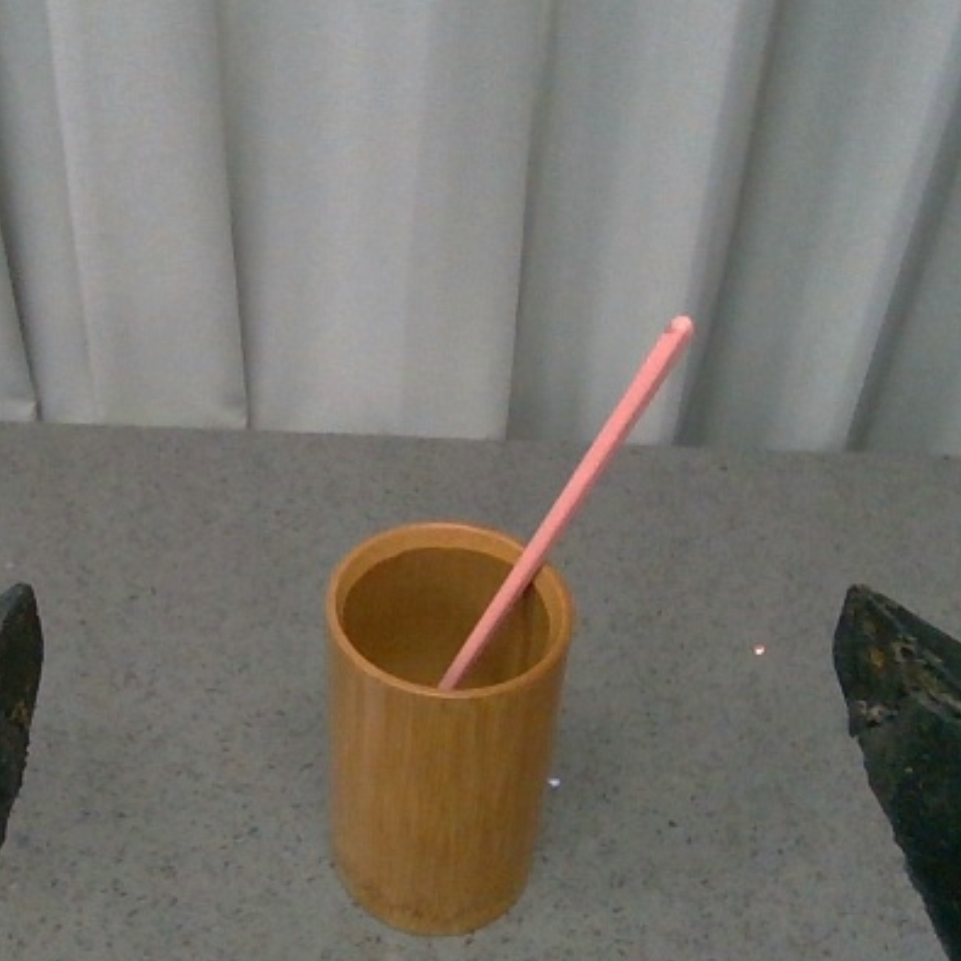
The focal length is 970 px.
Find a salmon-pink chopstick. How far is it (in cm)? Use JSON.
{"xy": [682, 327], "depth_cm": 29.3}
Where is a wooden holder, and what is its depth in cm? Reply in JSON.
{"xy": [439, 770], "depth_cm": 29.7}
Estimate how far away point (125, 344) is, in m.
0.600
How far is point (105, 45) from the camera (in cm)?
49.5
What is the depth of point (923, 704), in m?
0.085
